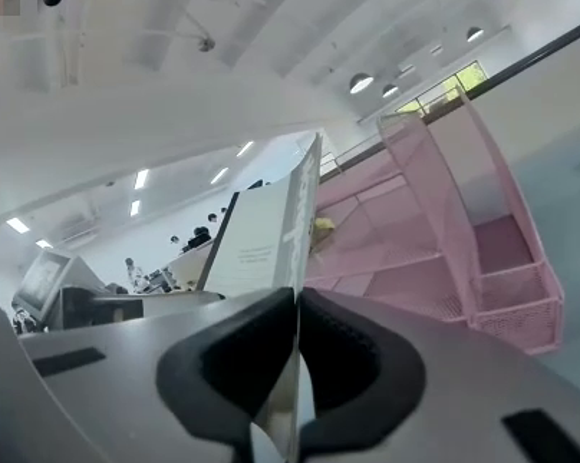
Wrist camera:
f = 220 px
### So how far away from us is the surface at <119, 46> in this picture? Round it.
approximately 159 cm

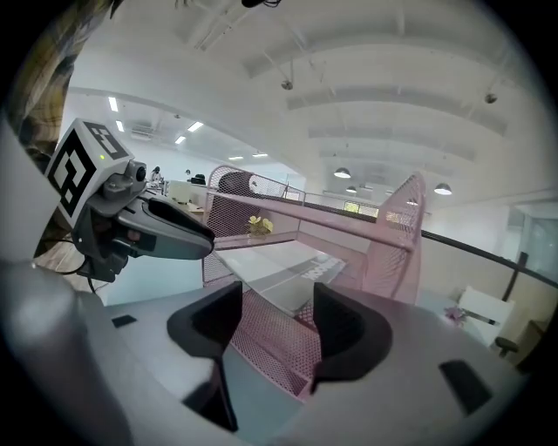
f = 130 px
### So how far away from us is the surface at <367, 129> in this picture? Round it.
approximately 273 cm

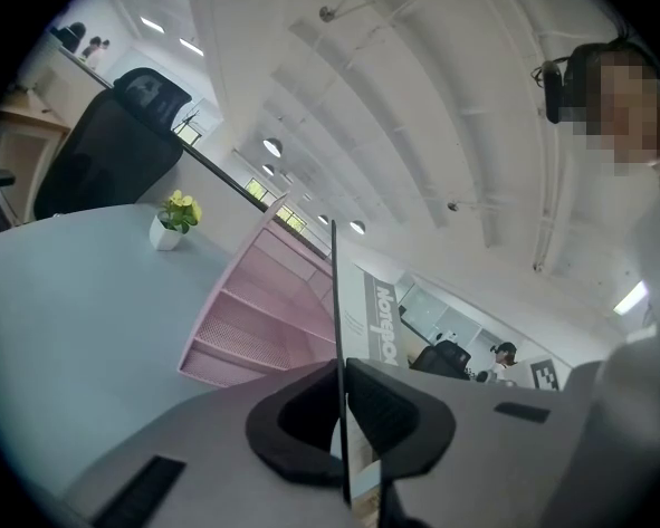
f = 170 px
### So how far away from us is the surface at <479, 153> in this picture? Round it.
approximately 165 cm

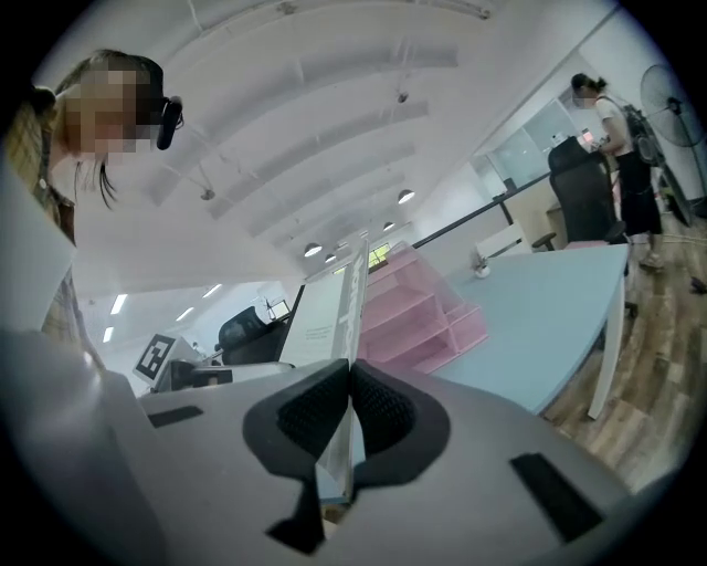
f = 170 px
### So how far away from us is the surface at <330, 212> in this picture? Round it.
approximately 485 cm

